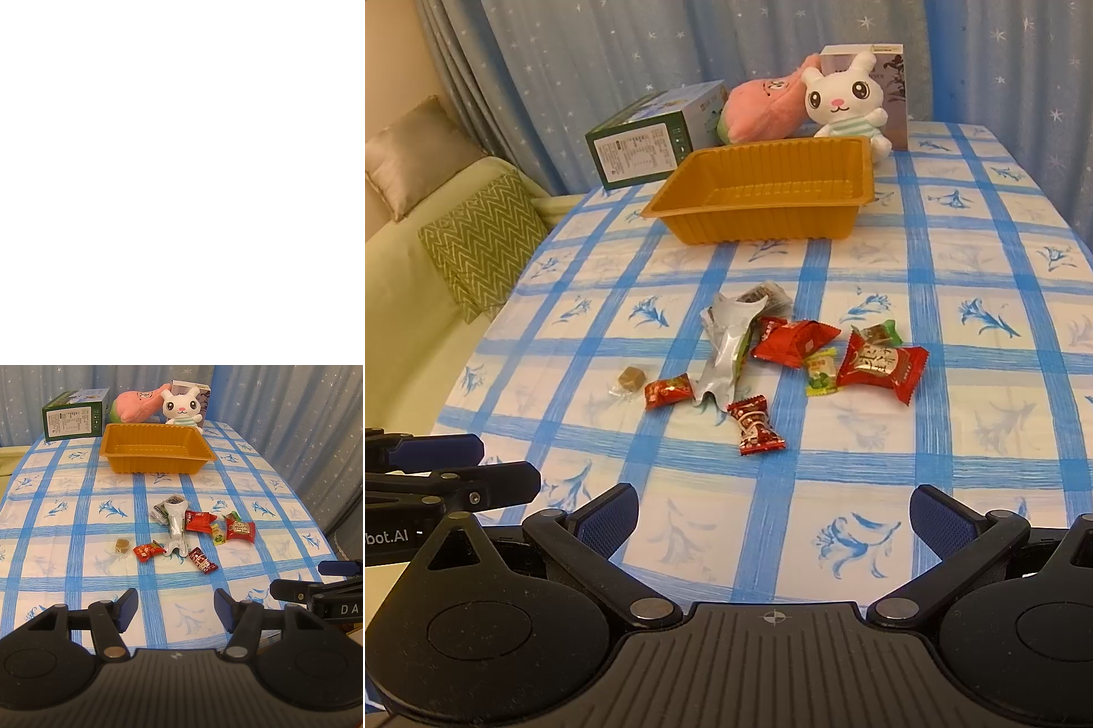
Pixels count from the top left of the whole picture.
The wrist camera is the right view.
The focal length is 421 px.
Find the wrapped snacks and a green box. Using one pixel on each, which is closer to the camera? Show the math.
Wrapped snacks: pixel (770, 354), depth ≈ 36.0 cm
Green box: pixel (645, 149), depth ≈ 62.5 cm
Comparison: 36.0 < 62.5
Answer: wrapped snacks
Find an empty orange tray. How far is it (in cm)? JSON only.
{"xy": [769, 216], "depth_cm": 44.5}
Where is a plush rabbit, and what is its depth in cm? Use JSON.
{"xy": [845, 97], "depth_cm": 50.1}
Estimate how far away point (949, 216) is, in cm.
47.0
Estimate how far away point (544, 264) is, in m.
0.573
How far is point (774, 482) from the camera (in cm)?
30.6
